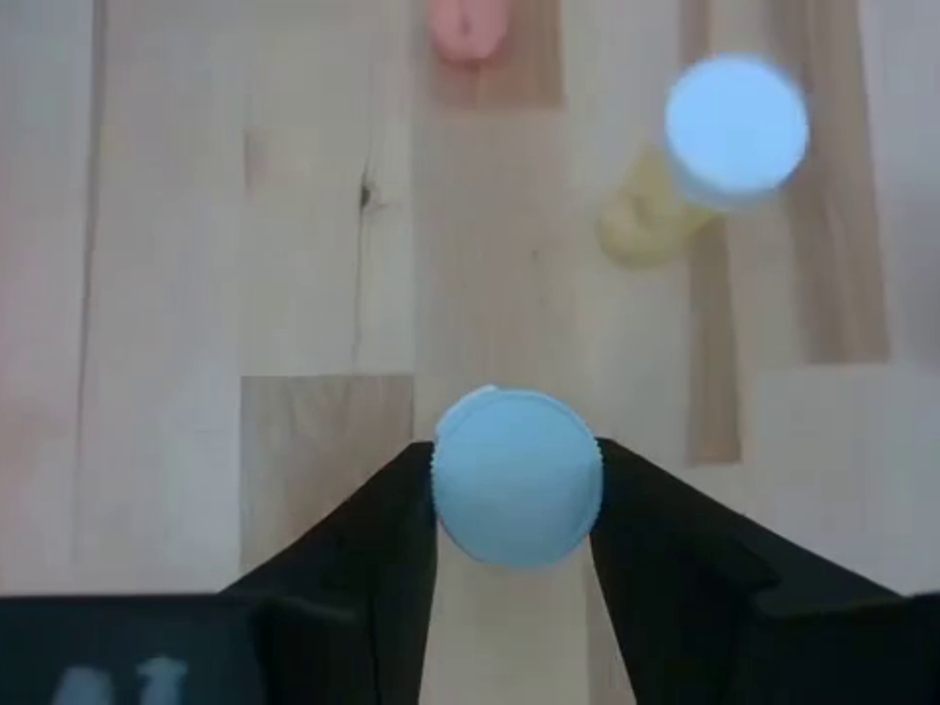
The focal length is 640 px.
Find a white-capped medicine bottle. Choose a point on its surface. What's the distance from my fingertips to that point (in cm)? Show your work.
Where the fingertips would meet: at (509, 470), depth ≈ 11.0 cm
White-capped medicine bottle: at (517, 476), depth ≈ 10.0 cm
Ahead = object depth - fingertip depth = 10.0 - 11.0 = -1.0 cm
Right of the fingertips ≈ 0.0 cm
Down from the fingertips ≈ -0.1 cm
Total distance = √(ahead² + right² + down²) = √((-1.0)² + 0.0² + (-0.1)²) = 1.0 cm
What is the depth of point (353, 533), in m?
0.072
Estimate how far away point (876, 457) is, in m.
0.169
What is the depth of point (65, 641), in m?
0.036
